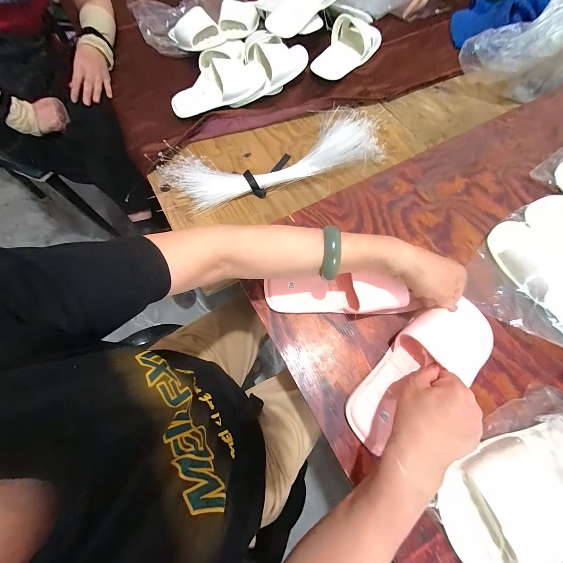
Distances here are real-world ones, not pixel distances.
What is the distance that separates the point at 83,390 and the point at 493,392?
0.45 m

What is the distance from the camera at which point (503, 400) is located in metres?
0.32

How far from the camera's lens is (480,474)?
273 millimetres

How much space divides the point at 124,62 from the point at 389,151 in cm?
72.0

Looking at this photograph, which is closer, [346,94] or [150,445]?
[150,445]

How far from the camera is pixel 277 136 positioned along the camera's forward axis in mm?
585

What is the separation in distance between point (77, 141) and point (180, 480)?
2.765 feet

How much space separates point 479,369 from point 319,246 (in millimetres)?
262

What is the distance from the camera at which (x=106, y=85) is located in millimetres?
622

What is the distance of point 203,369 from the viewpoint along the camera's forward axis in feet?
1.35

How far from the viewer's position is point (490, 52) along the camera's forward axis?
1.853ft

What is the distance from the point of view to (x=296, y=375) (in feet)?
1.11

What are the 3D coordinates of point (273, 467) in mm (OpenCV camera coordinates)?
(-13, 302, 412)

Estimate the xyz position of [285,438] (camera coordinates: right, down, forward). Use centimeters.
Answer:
(0.7, 26.4, 42.7)

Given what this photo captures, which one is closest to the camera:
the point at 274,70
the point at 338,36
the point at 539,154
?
the point at 539,154

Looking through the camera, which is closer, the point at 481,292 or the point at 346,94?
the point at 481,292

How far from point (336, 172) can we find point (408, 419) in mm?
460

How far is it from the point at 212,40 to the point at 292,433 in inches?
37.09

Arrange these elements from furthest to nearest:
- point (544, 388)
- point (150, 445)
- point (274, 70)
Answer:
point (274, 70), point (544, 388), point (150, 445)

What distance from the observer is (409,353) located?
0.33 m

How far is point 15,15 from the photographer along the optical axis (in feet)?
1.98

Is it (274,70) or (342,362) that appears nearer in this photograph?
(342,362)

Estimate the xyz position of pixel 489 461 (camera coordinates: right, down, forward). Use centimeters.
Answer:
(22.8, 19.7, 27.7)
